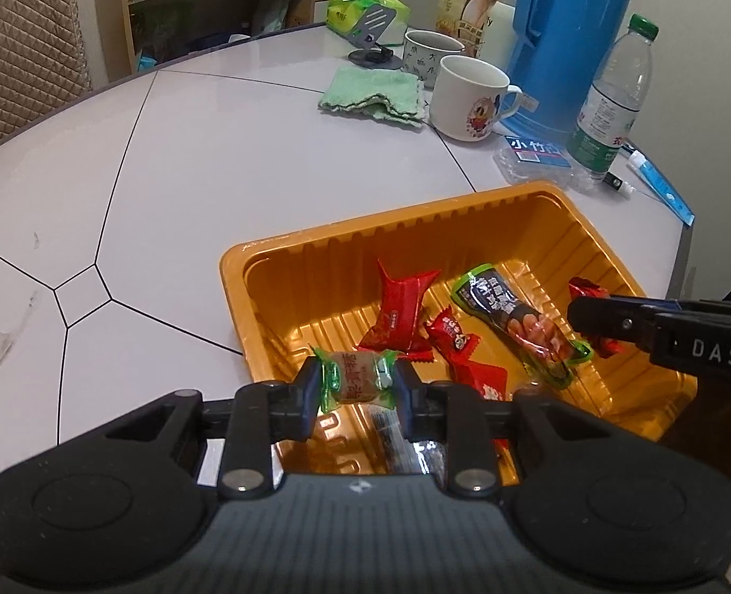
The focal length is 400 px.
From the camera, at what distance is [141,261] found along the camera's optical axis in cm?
28.5

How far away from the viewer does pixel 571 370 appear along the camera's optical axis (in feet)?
0.825

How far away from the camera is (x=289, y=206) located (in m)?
0.339

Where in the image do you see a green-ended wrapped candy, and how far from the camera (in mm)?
(360, 377), 146 mm

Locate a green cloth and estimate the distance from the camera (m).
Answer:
(370, 95), 0.416 m

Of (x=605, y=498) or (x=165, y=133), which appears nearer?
(x=605, y=498)

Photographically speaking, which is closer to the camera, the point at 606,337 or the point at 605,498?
the point at 605,498

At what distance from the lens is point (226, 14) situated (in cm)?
110.3

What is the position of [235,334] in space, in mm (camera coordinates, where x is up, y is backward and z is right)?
(-27, -264, -90)

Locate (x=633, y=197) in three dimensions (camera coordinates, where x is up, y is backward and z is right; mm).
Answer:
(131, -445, 372)

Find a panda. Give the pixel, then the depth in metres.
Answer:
(469, 353), 0.267 metres

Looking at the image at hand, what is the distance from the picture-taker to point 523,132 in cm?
46.7

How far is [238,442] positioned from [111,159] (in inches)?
16.21

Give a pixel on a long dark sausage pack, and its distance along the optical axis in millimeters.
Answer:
(517, 321), 268 millimeters

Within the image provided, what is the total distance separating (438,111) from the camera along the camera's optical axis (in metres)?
0.416

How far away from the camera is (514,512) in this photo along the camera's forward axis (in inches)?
2.07

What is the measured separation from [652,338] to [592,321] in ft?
0.140

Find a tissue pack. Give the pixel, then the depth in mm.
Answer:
(343, 14), 562 mm

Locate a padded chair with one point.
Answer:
(14, 56)

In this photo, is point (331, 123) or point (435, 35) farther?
point (435, 35)

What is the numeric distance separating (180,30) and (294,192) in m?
1.208

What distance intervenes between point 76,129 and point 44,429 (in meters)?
0.386

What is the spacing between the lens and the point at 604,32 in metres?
0.327
